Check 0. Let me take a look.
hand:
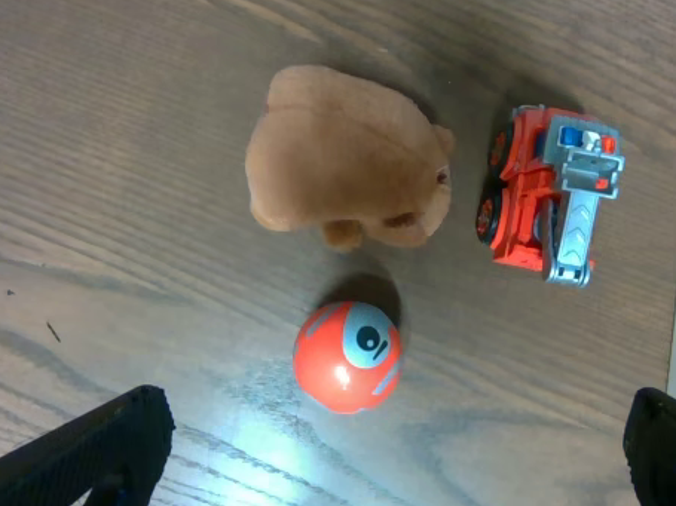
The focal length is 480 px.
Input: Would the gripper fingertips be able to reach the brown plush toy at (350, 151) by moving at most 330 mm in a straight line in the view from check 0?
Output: yep
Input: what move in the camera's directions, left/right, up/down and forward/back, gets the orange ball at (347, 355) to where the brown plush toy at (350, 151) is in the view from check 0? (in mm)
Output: right: 3 / up: 95 / back: 20
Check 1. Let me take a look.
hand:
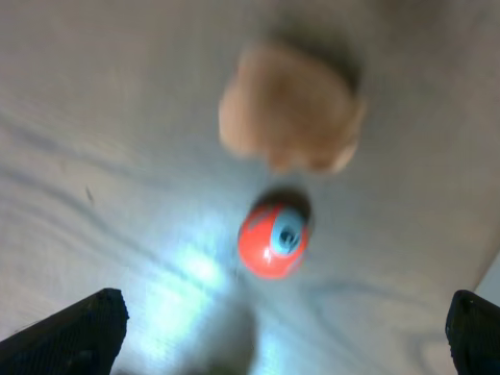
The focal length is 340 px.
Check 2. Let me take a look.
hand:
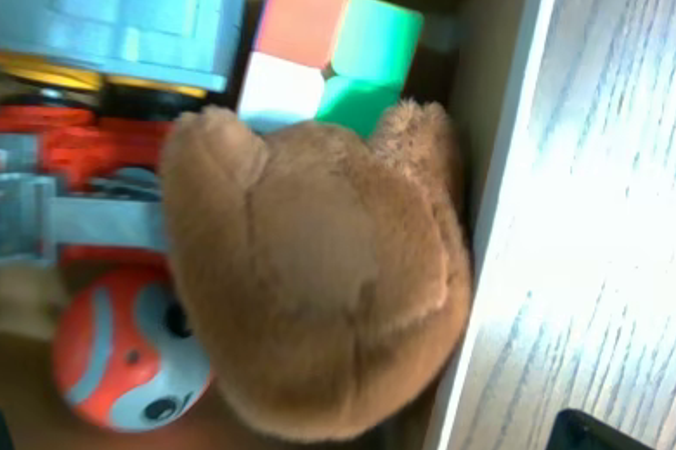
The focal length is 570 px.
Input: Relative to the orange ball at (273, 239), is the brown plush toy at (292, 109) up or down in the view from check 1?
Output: up
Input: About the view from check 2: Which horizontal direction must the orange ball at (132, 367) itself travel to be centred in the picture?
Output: right
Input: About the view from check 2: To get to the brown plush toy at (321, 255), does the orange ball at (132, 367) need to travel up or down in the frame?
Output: up
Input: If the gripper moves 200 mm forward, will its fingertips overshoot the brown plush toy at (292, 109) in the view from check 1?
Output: yep
